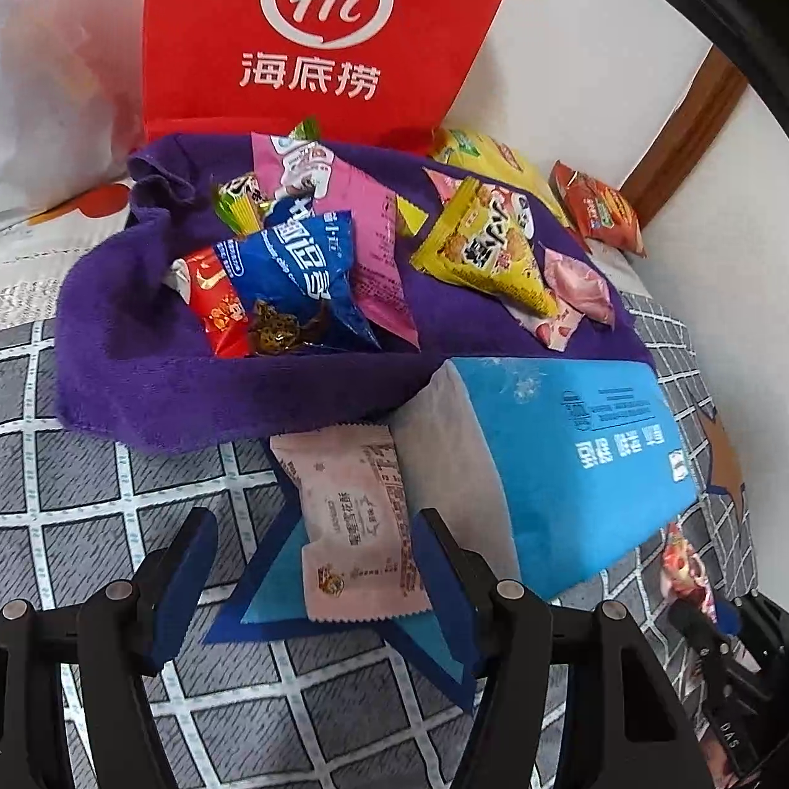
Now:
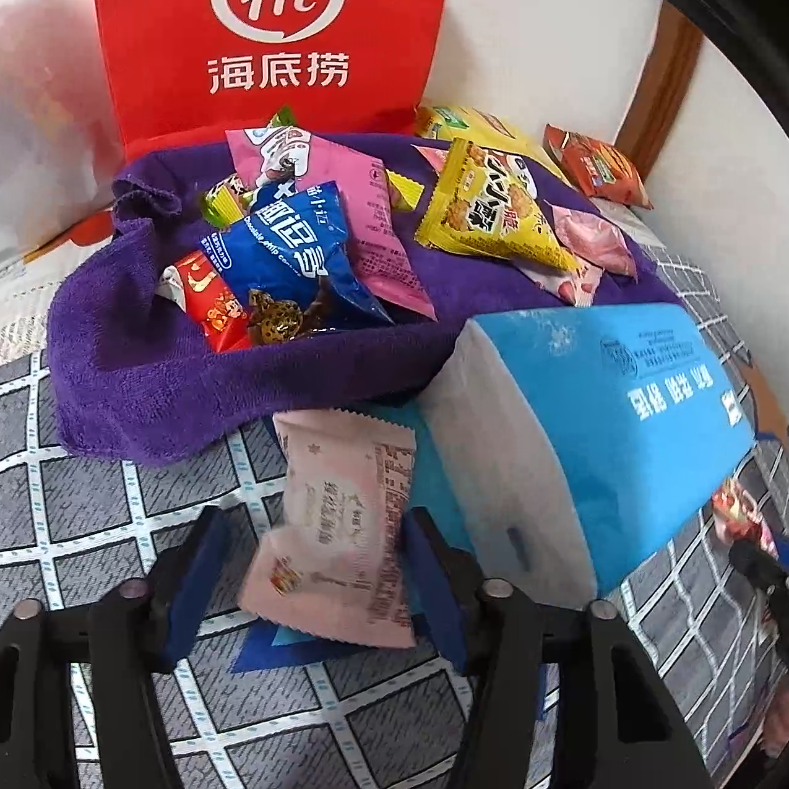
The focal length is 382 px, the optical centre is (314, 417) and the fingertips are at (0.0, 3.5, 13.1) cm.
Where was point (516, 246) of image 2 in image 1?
[503, 285]
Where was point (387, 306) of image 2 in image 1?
[377, 330]
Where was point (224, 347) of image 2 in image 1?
[223, 346]
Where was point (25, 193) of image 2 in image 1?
[42, 155]
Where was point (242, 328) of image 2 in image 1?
[243, 331]
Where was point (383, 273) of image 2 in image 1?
[377, 297]
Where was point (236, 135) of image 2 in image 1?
[261, 140]
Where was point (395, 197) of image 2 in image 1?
[400, 224]
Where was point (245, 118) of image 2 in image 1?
[269, 115]
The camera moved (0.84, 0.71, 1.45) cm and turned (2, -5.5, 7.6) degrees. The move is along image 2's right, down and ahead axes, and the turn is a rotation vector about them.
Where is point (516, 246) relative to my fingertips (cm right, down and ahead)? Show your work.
Match in image 1: (503, 285)
Lens distortion: too large to triangulate
Depth by eye ≈ 16.5 cm
Right of the camera ≈ 10.6 cm
Down from the camera ≈ -9.0 cm
Offset = (right, down, depth) - fingertips = (10.6, -9.0, 16.5) - (0.0, 3.5, 13.1) = (10.6, -12.5, 3.4) cm
Is that point where the fingertips would close? no
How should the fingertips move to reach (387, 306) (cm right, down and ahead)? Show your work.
Match in image 1: (377, 330)
Lens distortion: too large to triangulate
Depth by eye ≈ 14.2 cm
Right of the camera ≈ 2.9 cm
Down from the camera ≈ -4.3 cm
Offset = (right, down, depth) - fingertips = (2.9, -4.3, 14.2) - (0.0, 3.5, 13.1) = (2.9, -7.8, 1.1) cm
Is that point where the fingertips would close? no
